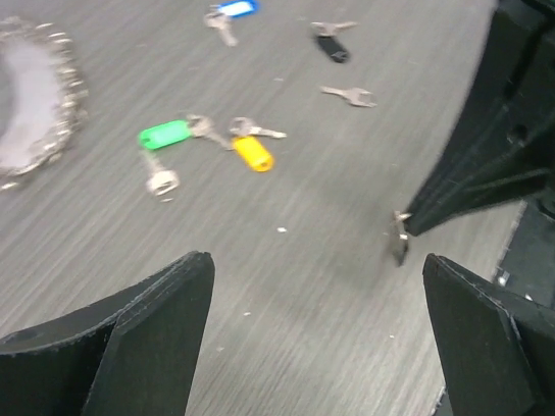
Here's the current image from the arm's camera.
If the goal is to get the small silver key seen at column 164, row 180 farther from the photo's vertical midline, should I tap its left or right side?
A) right
B) left
A) right
If you slide a sheet of paper up over the printed photo from its bottom edge, which of the green-tagged key seen at column 168, row 134 or the blue tag seen at column 241, row 7 gets hidden first?
A) the blue tag
B) the green-tagged key
B) the green-tagged key
If the photo is revealed on screen with an upward wipe, which of the small silver key seen at column 164, row 180 or the blue tag seen at column 241, row 7 shows up first?
A) the blue tag
B) the small silver key
B) the small silver key
